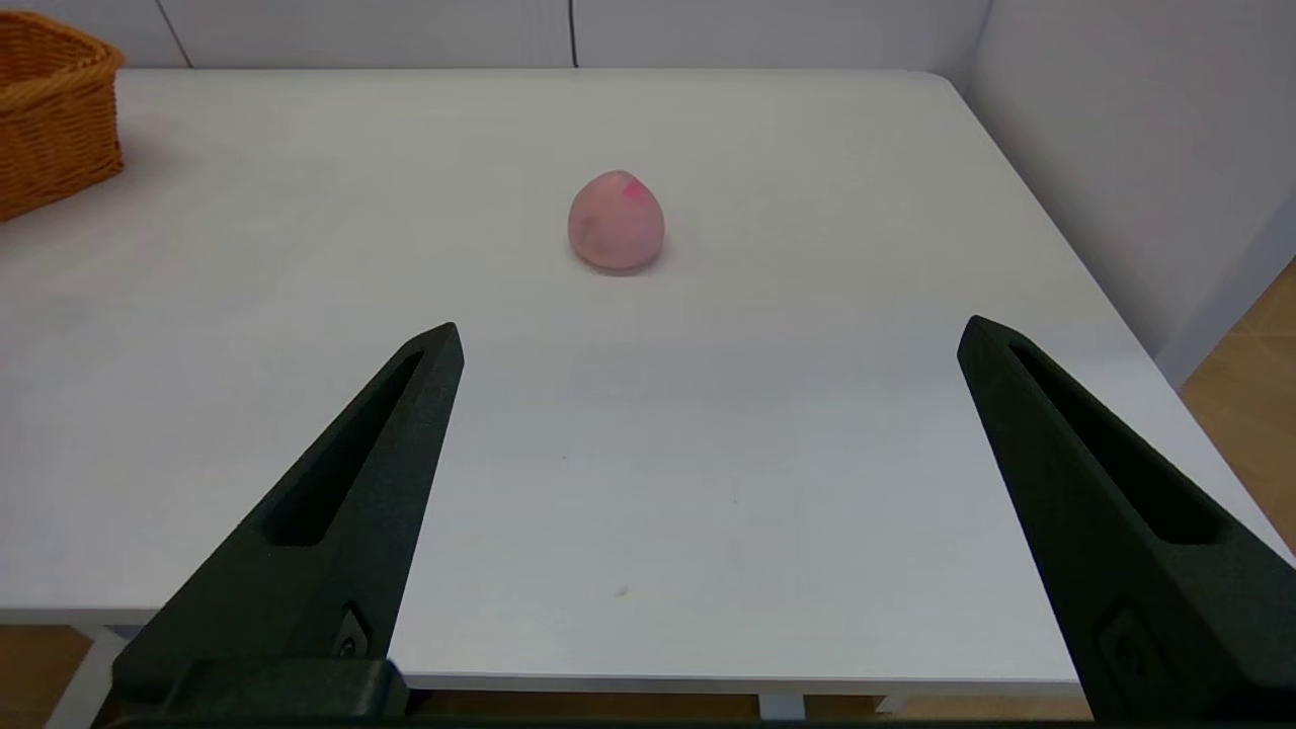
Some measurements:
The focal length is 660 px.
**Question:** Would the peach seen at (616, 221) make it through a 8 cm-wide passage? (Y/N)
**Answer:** Y

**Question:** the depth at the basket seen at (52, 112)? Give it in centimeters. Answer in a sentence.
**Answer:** Measured from the camera, the basket seen at (52, 112) is 44.9 cm away.

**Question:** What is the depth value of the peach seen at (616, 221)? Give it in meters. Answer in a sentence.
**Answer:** Relative to the camera, the peach seen at (616, 221) sits at a depth of 0.392 m.

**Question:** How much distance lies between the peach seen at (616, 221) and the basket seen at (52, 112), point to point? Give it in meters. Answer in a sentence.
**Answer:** The direct distance between the peach seen at (616, 221) and the basket seen at (52, 112) works out to 0.405 m.

